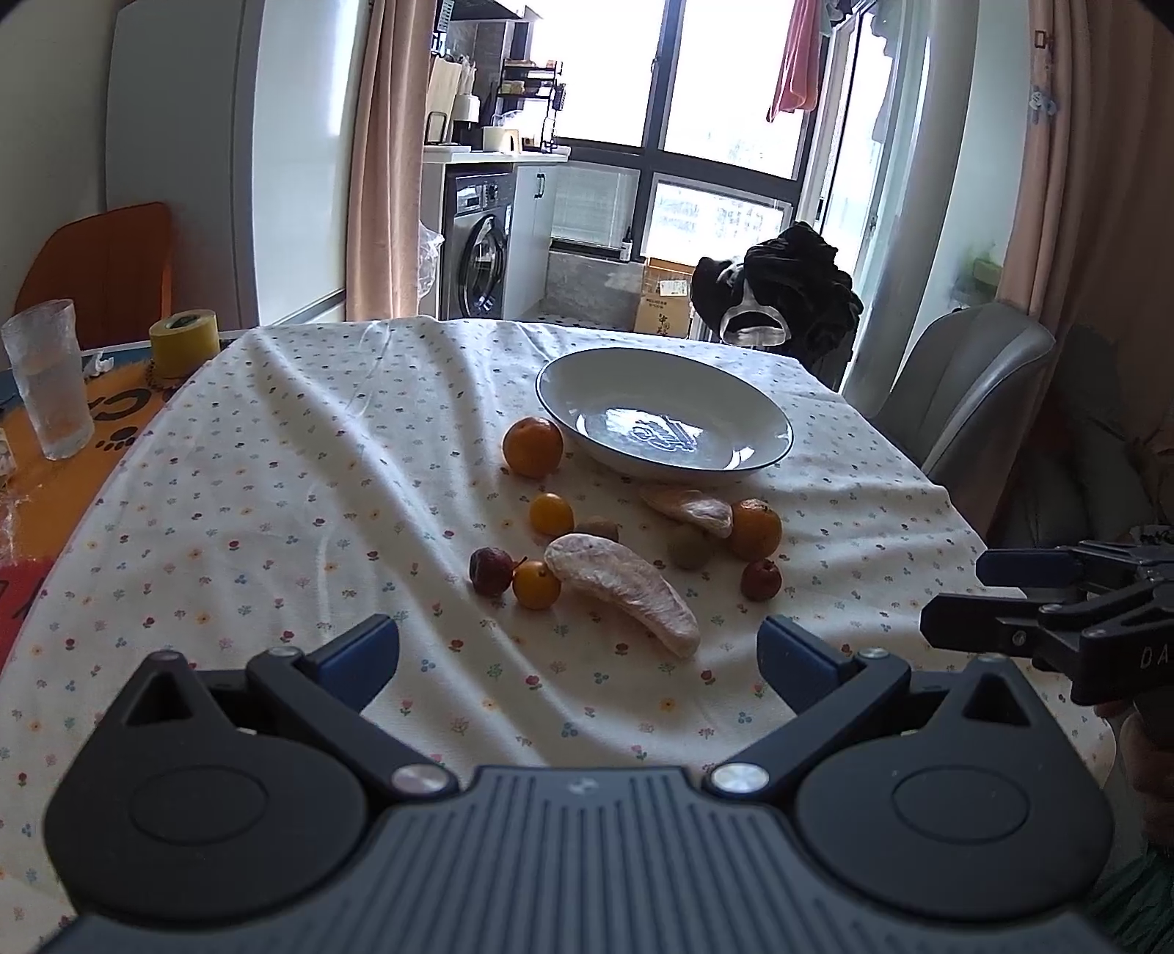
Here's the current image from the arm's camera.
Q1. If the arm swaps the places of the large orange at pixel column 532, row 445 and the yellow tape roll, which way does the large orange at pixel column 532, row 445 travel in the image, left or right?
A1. Left.

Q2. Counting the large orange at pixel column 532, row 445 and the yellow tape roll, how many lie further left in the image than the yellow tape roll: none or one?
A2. None.

